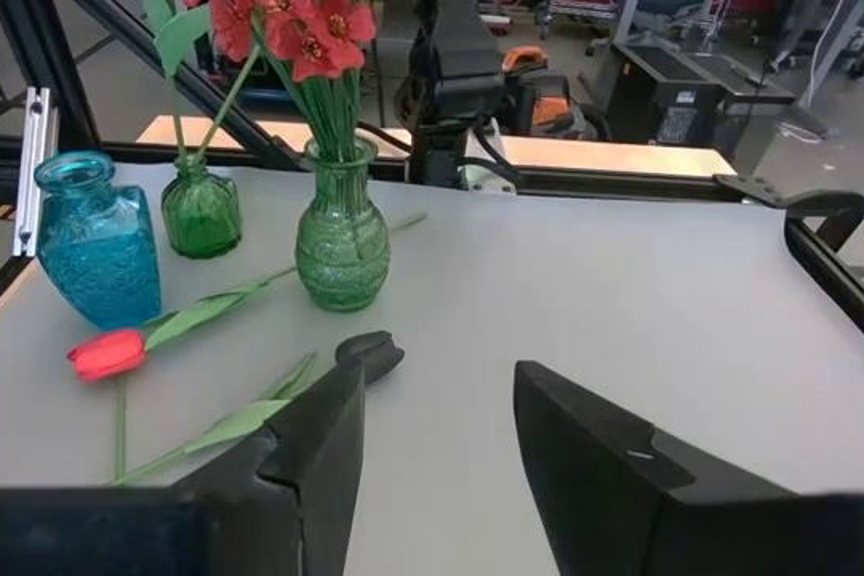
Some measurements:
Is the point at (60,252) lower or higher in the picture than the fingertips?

higher

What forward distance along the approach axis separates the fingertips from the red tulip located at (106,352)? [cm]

20.5

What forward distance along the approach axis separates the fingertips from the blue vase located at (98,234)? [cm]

22.6

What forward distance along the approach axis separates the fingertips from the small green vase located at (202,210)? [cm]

33.8

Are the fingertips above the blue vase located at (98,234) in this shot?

no

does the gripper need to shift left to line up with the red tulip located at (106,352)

yes

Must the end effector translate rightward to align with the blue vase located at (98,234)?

no

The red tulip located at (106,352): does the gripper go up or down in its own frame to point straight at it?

down

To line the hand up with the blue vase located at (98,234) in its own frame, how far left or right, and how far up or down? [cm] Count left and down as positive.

[20.2, 2.6]

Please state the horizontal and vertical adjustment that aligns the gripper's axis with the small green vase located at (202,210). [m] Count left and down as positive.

[0.175, 0.034]

